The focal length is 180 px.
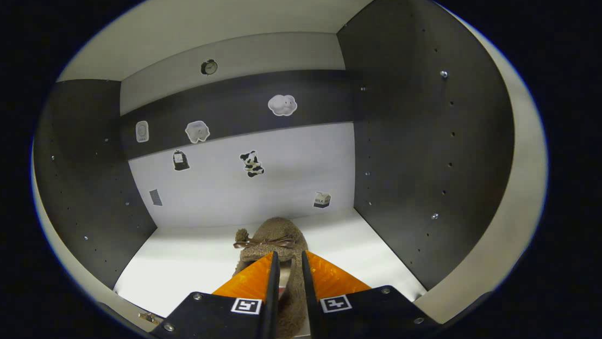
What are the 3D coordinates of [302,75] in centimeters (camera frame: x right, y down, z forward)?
(0.8, -19.7, 27.7)

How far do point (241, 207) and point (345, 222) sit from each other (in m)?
0.22

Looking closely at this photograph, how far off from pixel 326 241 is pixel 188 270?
25.7cm

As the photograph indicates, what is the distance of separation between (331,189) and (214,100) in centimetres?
30.8

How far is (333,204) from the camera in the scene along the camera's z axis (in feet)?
1.25

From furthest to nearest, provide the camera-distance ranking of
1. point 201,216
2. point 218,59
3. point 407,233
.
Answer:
1. point 201,216
2. point 218,59
3. point 407,233

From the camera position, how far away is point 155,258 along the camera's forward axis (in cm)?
21.3

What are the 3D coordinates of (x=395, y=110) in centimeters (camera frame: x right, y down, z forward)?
(12.4, -8.6, 18.9)

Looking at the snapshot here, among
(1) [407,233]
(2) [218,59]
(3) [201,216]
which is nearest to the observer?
(1) [407,233]

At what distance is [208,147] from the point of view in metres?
0.29

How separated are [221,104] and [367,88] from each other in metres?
0.25

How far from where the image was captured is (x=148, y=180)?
0.28 meters

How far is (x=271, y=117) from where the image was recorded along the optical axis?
294 mm

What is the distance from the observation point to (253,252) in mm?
169

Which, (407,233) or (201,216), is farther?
(201,216)

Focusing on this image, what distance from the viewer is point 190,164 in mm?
291

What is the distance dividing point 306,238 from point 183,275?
9.55 inches

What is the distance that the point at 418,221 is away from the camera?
175 millimetres

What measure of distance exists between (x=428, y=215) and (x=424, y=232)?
27mm

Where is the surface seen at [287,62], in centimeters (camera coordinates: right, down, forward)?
(-2.0, -22.4, 26.4)

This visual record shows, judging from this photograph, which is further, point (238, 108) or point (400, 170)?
point (238, 108)

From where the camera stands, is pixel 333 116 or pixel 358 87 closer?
pixel 358 87

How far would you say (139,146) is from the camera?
0.820ft
